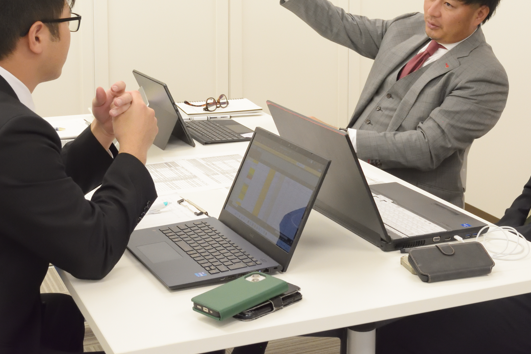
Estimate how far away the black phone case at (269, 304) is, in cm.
159.1
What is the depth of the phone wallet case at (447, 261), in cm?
174.7
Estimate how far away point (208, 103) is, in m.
3.185
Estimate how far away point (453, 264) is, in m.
1.738
